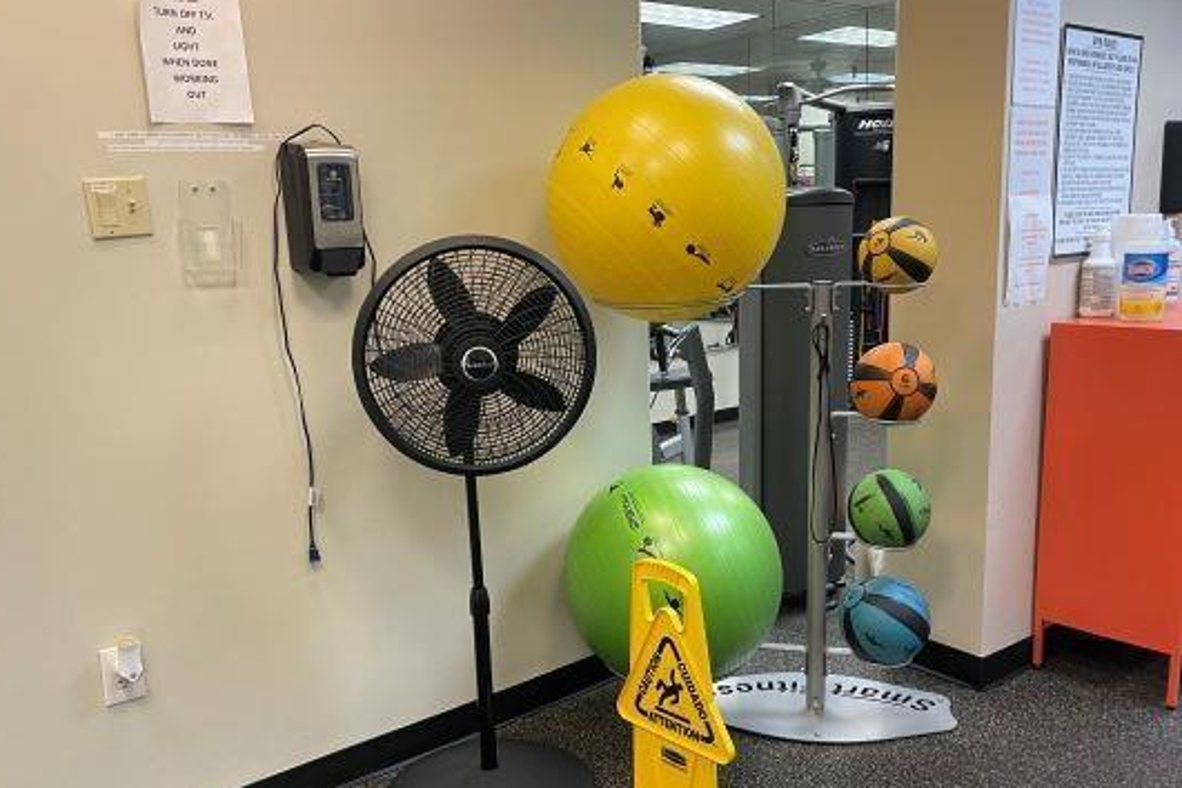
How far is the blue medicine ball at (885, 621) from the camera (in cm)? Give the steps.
Endpoints: (883, 575), (884, 667)
Physical size ≈ 23.9 cm
Apparent size = √((884 − 883)² + (667 − 575)²) = 92 px
Focal length ≈ 970 px
Depth = focal length × physical size / apparent size = 970 × 23.9 / 92 = 252.0 cm
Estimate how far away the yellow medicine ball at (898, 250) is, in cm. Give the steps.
Endpoints: (857, 254), (938, 254)
Physical size ≈ 19.5 cm
Apparent size = 938 − 857 = 81 px
Depth = focal length × physical size / apparent size = 970 × 19.5 / 81 = 233.5 cm
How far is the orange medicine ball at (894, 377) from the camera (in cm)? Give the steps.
Endpoints: (850, 383), (938, 383)
Physical size ≈ 21.5 cm
Apparent size = 938 − 850 = 88 px
Depth = focal length × physical size / apparent size = 970 × 21.5 / 88 = 237.0 cm
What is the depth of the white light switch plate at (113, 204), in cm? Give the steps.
Endpoints: (84, 207), (150, 207)
Physical size ≈ 13.4 cm
Apparent size = 150 − 84 = 66 px
Depth = focal length × physical size / apparent size = 970 × 13.4 / 66 = 196.9 cm
